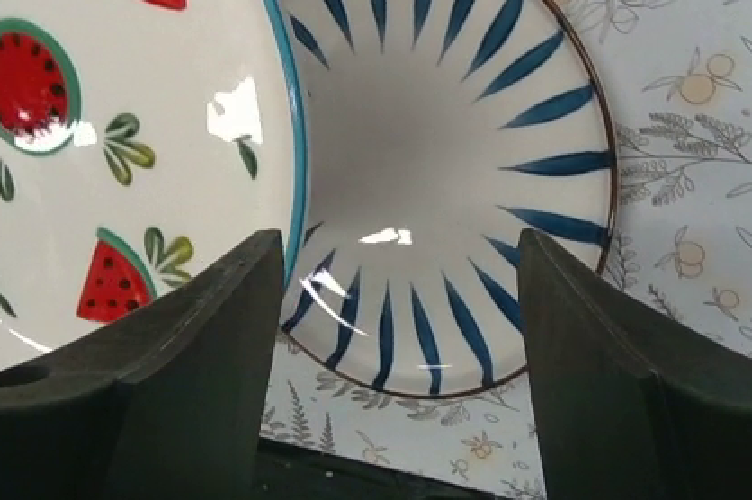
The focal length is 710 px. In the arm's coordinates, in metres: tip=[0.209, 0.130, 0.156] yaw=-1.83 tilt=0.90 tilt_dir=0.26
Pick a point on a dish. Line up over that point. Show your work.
Dish: at (463, 133)
Where the gripper would land: (594, 170)
Error right in the picture ≈ -0.056 m
Error up in the picture ≈ 0.010 m
Picture right, in the arm's axes = (cos(yaw), sin(yaw)) = (cos(-1.83), sin(-1.83)) = (-0.256, -0.967)
Picture up, in the arm's axes = (-sin(yaw), cos(yaw)) = (0.967, -0.256)
Move = error right * picture right + error up * picture up = -0.056 * (-0.256, -0.967) + 0.010 * (0.967, -0.256) = (0.024, 0.052) m
Target = tip + move = (0.209, 0.130) + (0.024, 0.052) = (0.233, 0.182) m
Length of the move = sqrt(0.024^2 + 0.052^2) = 0.057 m
Lined up to begin with (within 0.02 m)? 0.057 >= 0.02, so no
